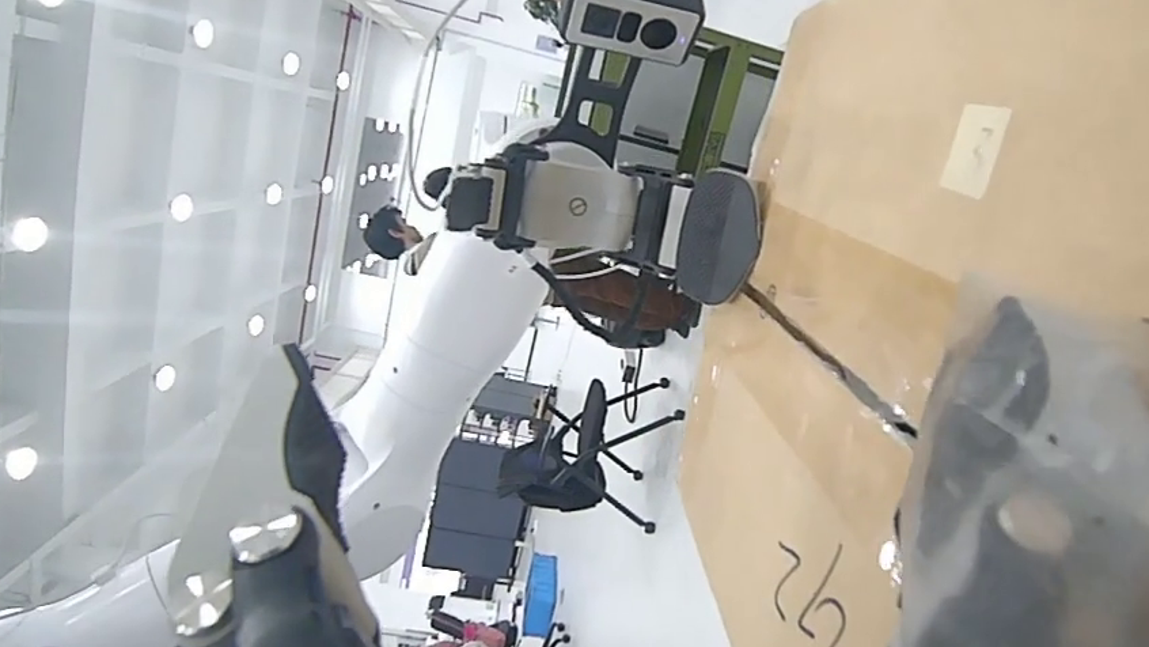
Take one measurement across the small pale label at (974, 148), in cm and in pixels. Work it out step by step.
Real size ≈ 2.1 cm
Opposite edges: (960, 193), (989, 106)
Size in pixels = √((989 - 960)² + (193 - 106)²) = 92 px
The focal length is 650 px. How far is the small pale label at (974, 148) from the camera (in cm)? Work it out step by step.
Distance = focal length × real size / size in pixels = 650 × 2.1 / 92 = 14.8 cm
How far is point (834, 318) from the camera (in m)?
0.205
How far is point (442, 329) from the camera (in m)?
0.460
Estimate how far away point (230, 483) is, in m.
0.089
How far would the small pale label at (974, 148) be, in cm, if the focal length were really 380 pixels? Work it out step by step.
Distance = focal length × real size / size in pixels = 380 × 2.1 / 92 = 8.7 cm
